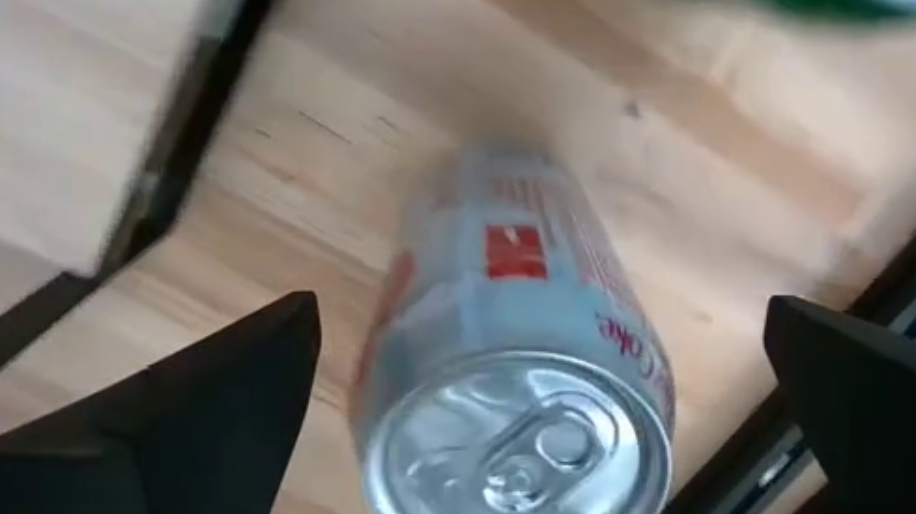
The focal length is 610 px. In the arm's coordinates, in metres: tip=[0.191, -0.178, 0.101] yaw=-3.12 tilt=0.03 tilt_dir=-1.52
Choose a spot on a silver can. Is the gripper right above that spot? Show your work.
Silver can: pixel (518, 382)
Where the gripper would land: (560, 316)
Offset right in the picture: about -0.007 m
Offset up in the picture: about -0.006 m
Picture right, in the arm's axes = (cos(yaw), sin(yaw)) = (cos(-3.12), sin(-3.12)) = (-1.000, -0.022)
Picture up, in the arm's axes = (-sin(yaw), cos(yaw)) = (0.022, -1.000)
Move = offset right * picture right + offset up * picture up = -0.007 * (-1.000, -0.022) + (-0.006) * (0.022, -1.000) = (0.007, 0.006) m
Target = tip + move = (0.191, -0.178) + (0.007, 0.006) = (0.198, -0.172) m
Length of the move = sqrt(0.007^2 + 0.006^2) = 0.009 m
Lined up (within 0.02 m)? 0.009 < 0.02, so yes
